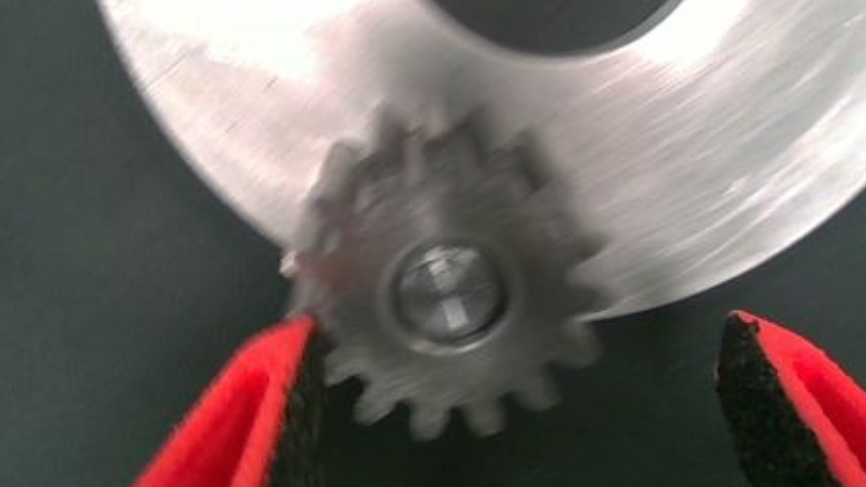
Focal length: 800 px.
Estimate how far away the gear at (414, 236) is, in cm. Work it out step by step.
Physical size ≈ 4.0 cm
Endpoints: (357, 147), (519, 400)
Size in the image = √((519 - 357)² + (400 - 147)²) = 300 px
Depth = focal length × physical size / size in the image = 800 × 4.0 / 300 = 10.7 cm
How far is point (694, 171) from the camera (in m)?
0.13
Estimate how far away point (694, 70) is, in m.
0.12
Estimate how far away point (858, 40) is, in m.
0.12
